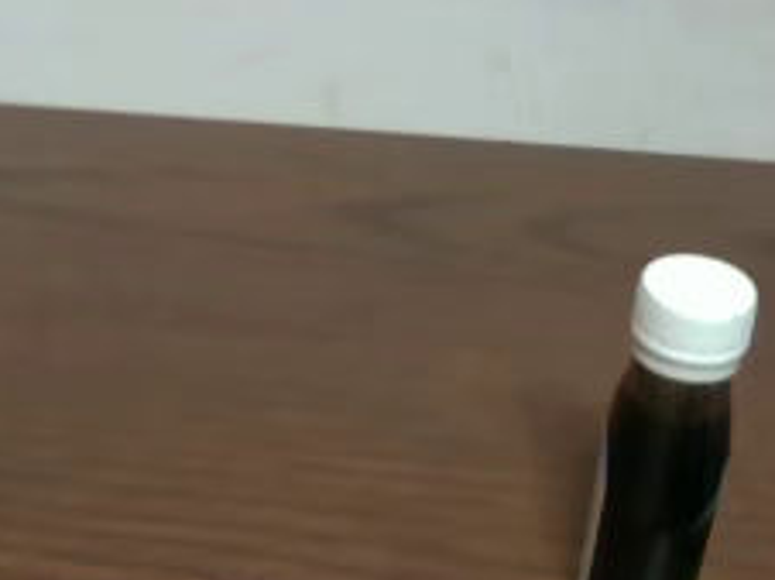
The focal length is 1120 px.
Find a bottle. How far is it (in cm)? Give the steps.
Location: (666, 444)
Edge pixels: (605, 446), (726, 469)
Apparent span = sqrt((726 - 605)**2 + (469 - 446)**2) = 123 px
Actual span ~ 3.2 cm
Depth = focal length * actual span / apparent span = 1120 * 3.2 / 123 = 29.1 cm
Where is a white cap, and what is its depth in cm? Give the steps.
Location: (697, 290)
Edge pixels: (680, 380), (704, 259)
Apparent span = sqrt((704 - 680)**2 + (380 - 259)**2) = 123 px
Actual span ~ 3.1 cm
Depth = focal length * actual span / apparent span = 1120 * 3.1 / 123 = 28.2 cm
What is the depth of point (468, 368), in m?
0.428
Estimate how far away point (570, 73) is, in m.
0.594
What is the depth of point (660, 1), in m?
0.574
